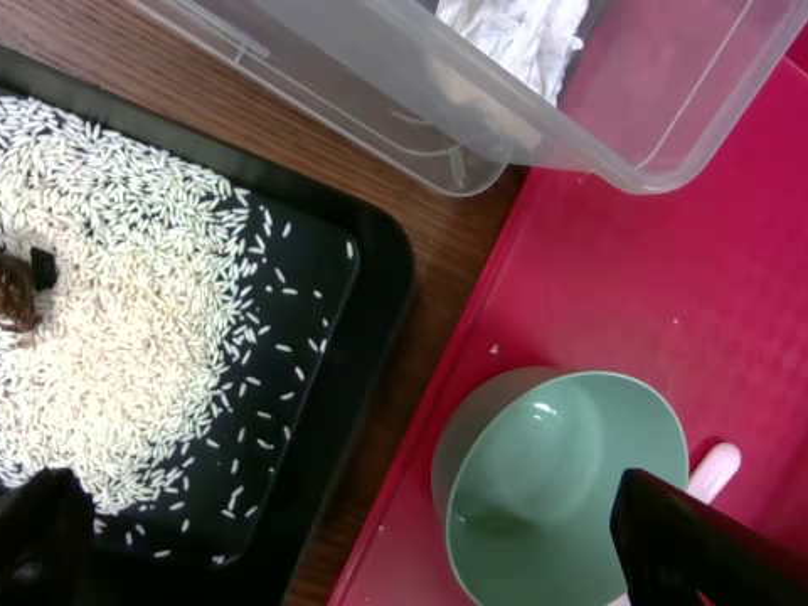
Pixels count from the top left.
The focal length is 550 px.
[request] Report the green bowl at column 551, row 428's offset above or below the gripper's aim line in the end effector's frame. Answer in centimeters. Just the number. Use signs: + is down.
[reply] 10.6
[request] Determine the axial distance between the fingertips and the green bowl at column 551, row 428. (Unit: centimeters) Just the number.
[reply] 15.0
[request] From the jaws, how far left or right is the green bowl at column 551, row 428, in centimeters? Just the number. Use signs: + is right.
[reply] 10.1
